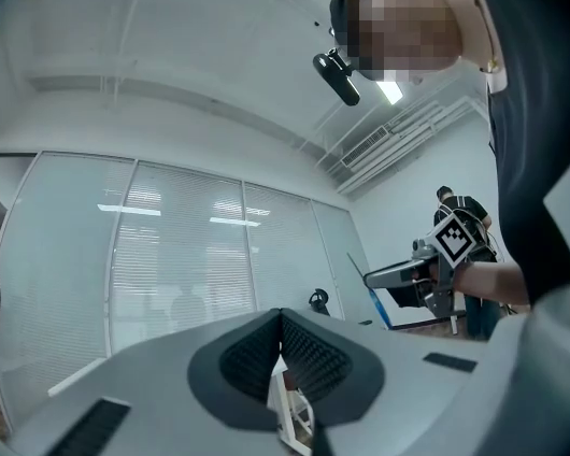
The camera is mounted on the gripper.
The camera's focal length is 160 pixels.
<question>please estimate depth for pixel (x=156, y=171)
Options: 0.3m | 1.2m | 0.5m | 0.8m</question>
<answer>1.2m</answer>
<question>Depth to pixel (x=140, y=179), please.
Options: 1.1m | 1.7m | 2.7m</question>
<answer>1.1m</answer>
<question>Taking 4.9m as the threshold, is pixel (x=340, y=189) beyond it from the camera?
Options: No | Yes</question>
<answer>No</answer>
